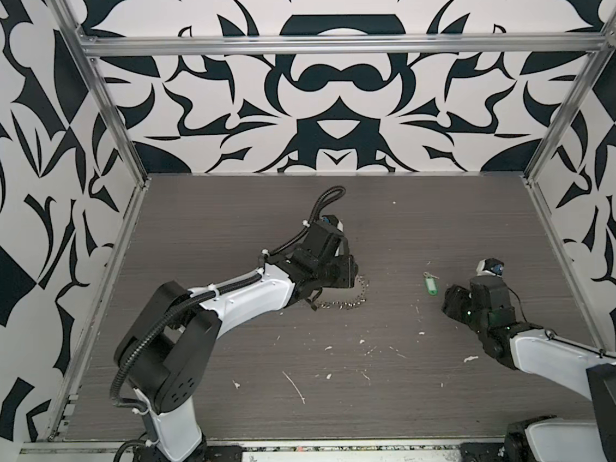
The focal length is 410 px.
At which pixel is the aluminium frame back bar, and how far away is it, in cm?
(85, 45), 94.9 cm
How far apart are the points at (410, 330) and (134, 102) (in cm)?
89.8
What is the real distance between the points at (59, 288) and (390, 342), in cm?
74.1
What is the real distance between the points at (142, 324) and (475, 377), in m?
0.688
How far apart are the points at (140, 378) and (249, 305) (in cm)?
16.3
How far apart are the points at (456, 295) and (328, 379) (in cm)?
31.7
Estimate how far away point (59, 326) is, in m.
0.912
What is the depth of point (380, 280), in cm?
99.8
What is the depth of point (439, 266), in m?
1.048
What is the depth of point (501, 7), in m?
0.923
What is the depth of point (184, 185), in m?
1.267
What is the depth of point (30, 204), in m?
0.816
